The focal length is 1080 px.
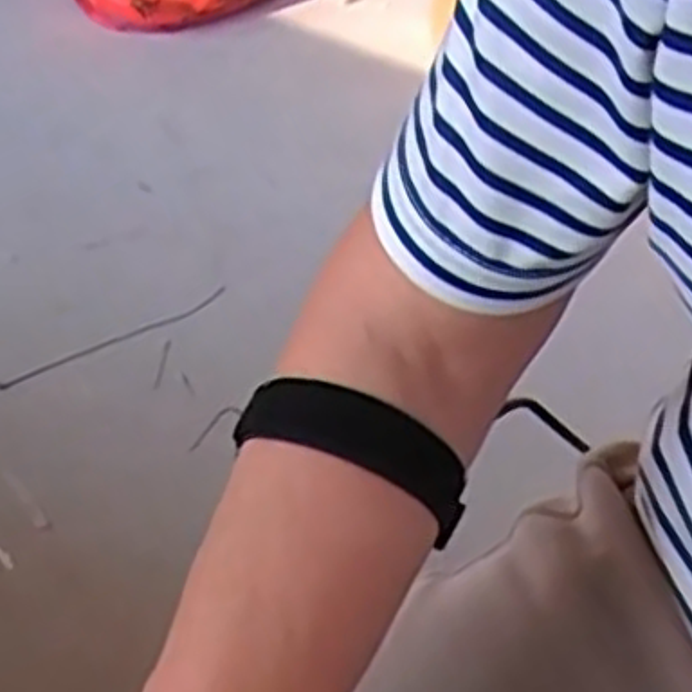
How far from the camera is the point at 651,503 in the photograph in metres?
0.403

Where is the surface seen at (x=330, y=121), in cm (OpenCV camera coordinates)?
(-2.0, -29.3, 140.2)

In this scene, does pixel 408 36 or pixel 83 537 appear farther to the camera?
pixel 408 36

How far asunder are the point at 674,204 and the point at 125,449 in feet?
2.921

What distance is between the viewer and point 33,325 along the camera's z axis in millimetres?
1227

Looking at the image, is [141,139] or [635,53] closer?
[635,53]

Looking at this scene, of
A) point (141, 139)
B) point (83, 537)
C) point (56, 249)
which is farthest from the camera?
point (141, 139)

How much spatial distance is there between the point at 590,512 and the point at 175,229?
3.090 feet

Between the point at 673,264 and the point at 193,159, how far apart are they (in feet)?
3.820

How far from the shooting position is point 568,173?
0.280 metres

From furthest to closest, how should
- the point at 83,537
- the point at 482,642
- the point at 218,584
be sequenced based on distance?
the point at 83,537, the point at 482,642, the point at 218,584

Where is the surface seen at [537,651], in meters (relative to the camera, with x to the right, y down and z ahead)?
(0.069, 0.110, 0.403)

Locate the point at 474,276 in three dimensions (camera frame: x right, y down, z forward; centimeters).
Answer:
(3.6, -2.0, 30.7)

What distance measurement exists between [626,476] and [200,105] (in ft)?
3.532

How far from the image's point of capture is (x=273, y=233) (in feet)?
4.241

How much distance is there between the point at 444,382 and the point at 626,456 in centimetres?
18.9

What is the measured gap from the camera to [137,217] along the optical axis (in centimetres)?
129.2

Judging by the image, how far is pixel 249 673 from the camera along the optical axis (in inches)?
11.60

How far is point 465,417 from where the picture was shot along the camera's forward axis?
13.57 inches

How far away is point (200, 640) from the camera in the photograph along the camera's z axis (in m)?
0.309

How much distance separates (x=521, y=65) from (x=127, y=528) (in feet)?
2.768

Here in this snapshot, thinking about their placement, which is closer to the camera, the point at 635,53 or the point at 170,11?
the point at 635,53

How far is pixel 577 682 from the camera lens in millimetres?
392
